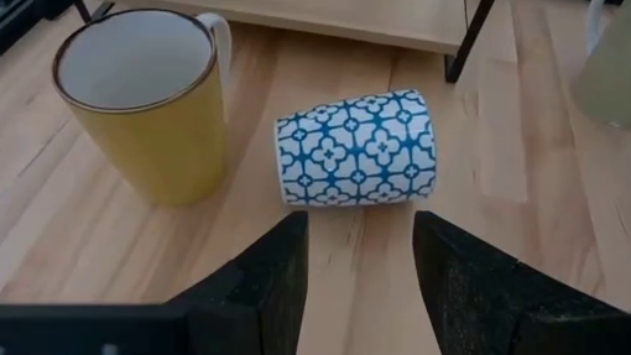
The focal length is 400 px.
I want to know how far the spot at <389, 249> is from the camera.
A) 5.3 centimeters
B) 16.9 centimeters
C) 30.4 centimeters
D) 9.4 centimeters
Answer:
C) 30.4 centimeters
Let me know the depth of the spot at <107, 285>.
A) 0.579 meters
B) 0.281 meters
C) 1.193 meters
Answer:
B) 0.281 meters
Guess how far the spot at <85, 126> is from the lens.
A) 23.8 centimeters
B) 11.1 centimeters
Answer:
A) 23.8 centimeters
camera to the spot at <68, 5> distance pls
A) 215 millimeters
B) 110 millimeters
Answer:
A) 215 millimeters
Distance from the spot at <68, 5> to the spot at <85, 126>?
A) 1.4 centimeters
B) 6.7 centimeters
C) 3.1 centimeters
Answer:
B) 6.7 centimeters
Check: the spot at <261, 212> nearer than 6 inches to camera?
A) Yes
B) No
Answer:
B) No
